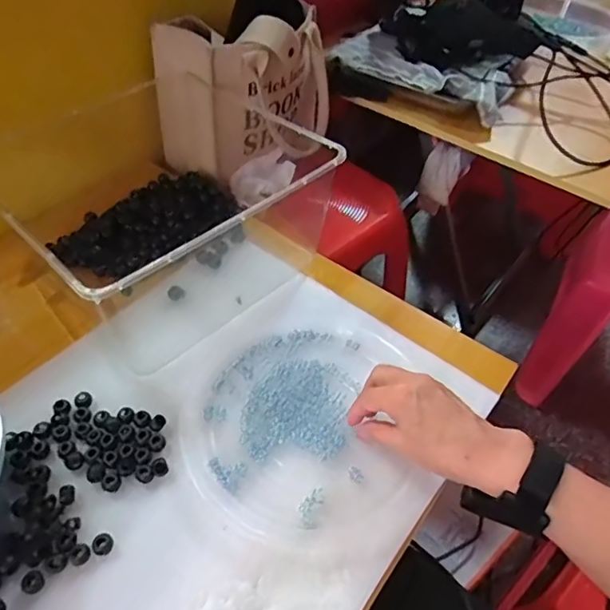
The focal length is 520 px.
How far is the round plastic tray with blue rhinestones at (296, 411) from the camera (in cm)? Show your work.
Opposite edges: (188, 468), (407, 468)
True span ~ 21.9 cm
Apparent span = 407 - 188 = 219 px
Depth = focal length * true span / apparent span = 520 * 21.9 / 219 = 52.0 cm
